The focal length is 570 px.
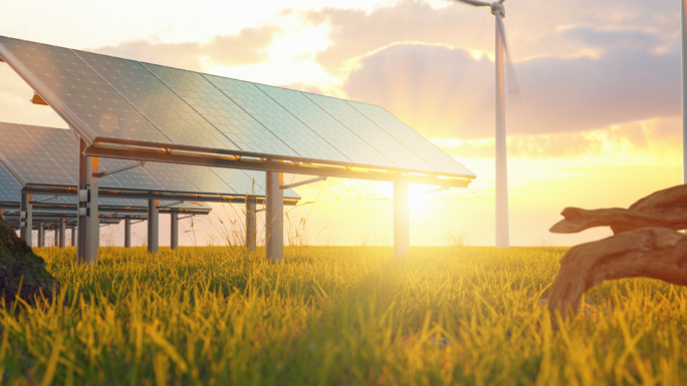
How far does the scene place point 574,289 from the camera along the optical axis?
5.18 m

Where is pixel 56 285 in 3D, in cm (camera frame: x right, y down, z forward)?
(-293, 95, 562)

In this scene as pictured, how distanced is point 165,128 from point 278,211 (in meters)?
3.08

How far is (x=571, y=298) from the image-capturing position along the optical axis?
5.15m

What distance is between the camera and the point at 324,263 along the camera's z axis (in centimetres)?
1000

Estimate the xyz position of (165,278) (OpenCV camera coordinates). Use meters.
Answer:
(-2.25, 1.08, 7.07)

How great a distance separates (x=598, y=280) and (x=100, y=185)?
13.5 meters

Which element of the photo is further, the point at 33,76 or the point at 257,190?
the point at 257,190

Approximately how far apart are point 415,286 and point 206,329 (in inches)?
138

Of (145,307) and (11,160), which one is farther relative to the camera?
(11,160)

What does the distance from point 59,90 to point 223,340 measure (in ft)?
23.3

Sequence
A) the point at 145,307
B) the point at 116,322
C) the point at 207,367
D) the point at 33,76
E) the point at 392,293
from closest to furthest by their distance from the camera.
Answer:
the point at 207,367 < the point at 116,322 < the point at 145,307 < the point at 392,293 < the point at 33,76

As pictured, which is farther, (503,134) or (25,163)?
(503,134)

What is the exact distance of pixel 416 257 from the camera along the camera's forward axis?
12.2 meters

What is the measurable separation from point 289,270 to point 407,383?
5319mm

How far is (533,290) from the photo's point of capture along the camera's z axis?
7689 mm

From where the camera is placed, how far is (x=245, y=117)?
1183 cm

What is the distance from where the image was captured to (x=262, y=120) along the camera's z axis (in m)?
12.1

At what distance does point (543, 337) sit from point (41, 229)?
30446 millimetres

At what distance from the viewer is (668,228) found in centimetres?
590

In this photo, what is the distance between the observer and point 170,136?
9224 millimetres

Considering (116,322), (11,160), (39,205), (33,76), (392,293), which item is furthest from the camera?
(39,205)

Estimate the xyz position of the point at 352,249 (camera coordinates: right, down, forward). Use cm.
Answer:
(23, 185, 1924)
